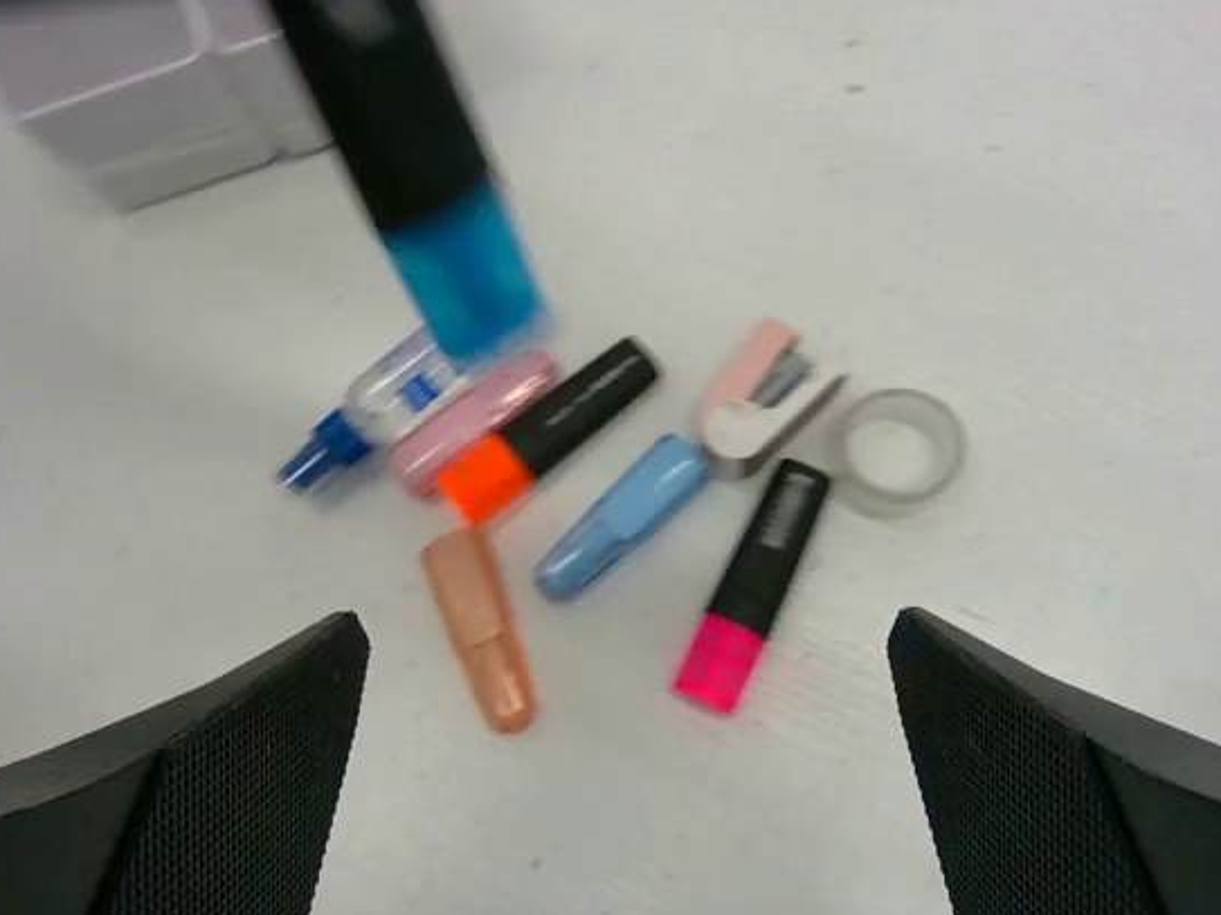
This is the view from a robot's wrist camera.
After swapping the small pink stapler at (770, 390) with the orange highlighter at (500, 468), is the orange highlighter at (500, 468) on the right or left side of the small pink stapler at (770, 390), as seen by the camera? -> Right
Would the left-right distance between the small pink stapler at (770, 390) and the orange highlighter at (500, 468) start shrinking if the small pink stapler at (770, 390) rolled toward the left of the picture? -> Yes
